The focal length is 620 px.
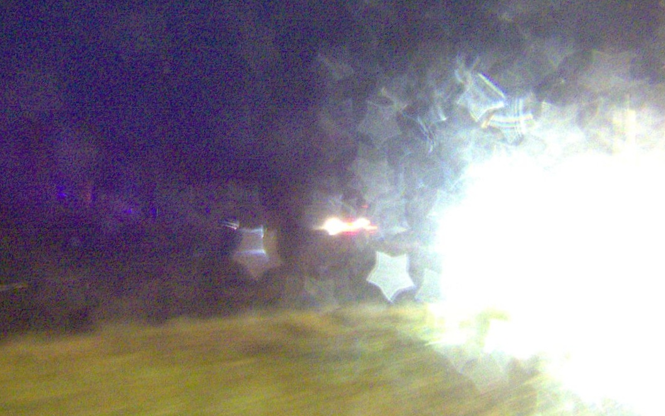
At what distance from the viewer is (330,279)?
30.9 m

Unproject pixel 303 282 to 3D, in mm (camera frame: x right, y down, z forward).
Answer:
(-1486, 3676, 31641)

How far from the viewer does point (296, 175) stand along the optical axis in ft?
196

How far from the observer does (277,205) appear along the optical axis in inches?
2321

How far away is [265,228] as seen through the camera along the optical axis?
5853 centimetres

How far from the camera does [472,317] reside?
323 inches

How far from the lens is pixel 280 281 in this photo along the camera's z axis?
32.7 meters

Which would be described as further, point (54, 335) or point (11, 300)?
point (11, 300)

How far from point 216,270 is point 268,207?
2263cm

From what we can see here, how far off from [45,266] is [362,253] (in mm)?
40594

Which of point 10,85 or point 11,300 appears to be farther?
point 11,300

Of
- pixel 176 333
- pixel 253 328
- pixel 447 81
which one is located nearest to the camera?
pixel 447 81

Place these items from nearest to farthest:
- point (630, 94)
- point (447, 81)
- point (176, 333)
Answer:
point (447, 81) < point (630, 94) < point (176, 333)

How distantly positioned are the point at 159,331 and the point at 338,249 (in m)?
11.9

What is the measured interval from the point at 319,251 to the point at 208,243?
38.3m

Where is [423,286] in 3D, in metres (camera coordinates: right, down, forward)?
(3.28, 2.74, 22.57)

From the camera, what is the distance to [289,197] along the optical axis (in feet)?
193

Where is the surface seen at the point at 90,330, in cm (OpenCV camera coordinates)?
(-1271, 619, 3249)

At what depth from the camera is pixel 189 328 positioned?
27.6m

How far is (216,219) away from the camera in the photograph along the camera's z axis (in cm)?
7631

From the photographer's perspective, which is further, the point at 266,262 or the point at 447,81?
the point at 266,262

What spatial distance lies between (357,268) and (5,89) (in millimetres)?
17588

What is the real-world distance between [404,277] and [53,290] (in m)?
21.9
